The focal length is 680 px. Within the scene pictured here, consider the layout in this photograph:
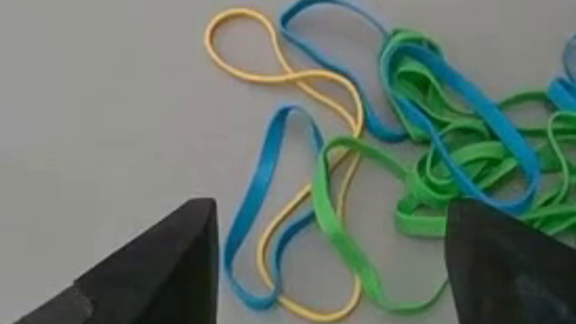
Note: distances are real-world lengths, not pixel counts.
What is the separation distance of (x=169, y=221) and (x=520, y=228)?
4.8 centimetres

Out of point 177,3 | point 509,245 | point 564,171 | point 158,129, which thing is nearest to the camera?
point 509,245

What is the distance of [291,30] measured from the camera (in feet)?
0.920

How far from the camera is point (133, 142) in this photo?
25.7cm

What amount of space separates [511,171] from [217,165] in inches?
4.14

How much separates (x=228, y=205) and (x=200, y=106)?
0.141ft

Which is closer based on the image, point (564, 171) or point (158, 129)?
point (564, 171)

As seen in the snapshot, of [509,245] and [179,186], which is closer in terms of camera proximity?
[509,245]

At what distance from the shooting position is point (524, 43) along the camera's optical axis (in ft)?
0.904

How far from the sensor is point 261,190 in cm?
24.8

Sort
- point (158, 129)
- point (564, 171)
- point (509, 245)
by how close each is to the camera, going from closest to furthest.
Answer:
point (509, 245) < point (564, 171) < point (158, 129)

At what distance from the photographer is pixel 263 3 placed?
0.286 metres

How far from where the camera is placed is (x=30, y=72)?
0.891 feet

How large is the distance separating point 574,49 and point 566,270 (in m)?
0.219

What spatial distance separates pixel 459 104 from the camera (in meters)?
0.259

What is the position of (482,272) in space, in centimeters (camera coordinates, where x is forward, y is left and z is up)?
(9.3, -2.6, -1.5)

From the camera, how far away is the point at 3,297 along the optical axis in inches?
9.14

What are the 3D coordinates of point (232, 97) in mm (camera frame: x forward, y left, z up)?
(266, 22, 25)

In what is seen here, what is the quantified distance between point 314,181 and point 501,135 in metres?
0.068

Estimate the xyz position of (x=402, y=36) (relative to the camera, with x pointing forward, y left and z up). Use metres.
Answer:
(0.265, -0.045, 0.049)

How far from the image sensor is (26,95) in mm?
267

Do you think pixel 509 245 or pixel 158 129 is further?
pixel 158 129

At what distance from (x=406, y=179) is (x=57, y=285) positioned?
0.417ft
